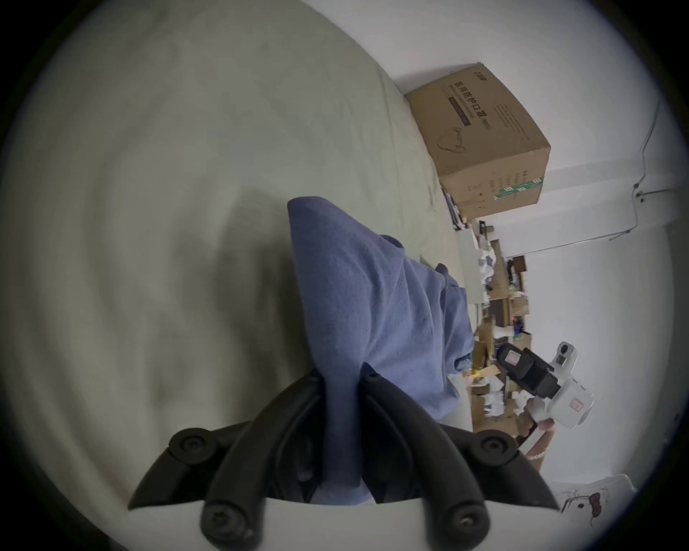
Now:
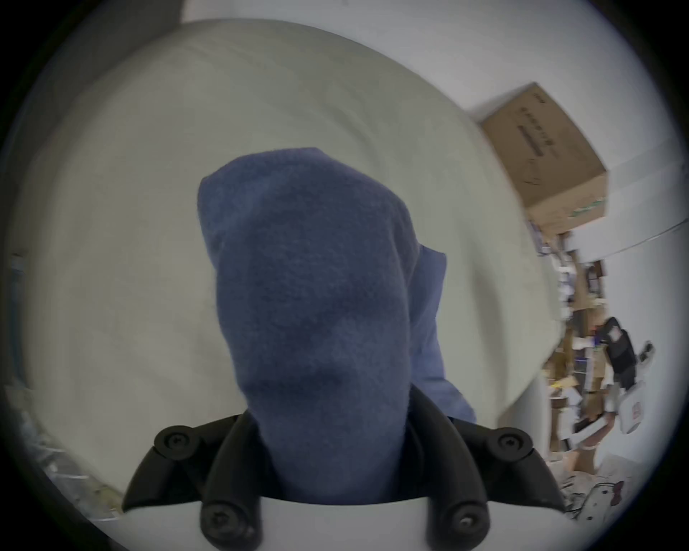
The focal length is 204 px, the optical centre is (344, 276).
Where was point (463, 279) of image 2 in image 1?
[217, 148]
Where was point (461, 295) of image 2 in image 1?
[193, 172]
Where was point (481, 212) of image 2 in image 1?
[340, 112]
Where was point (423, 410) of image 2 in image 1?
on the gripper
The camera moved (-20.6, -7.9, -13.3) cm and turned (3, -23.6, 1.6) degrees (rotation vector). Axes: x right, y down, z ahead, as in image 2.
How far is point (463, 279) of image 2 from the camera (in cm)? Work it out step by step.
Same point in image 1: (217, 148)
Lens distortion: too large to triangulate
Depth by eye ≈ 26.0 cm
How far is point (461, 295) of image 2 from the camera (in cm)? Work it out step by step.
Same point in image 1: (193, 172)
Lens distortion: too large to triangulate
Depth by eye ≈ 25.0 cm
